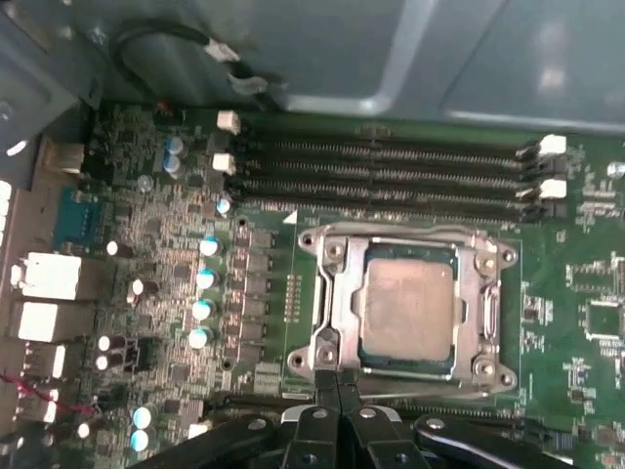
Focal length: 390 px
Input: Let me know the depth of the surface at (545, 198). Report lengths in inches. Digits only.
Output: 6.7
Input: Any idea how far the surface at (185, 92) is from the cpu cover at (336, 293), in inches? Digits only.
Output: 4.6
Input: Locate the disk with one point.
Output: Not found.
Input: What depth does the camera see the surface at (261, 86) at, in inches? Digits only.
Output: 6.9
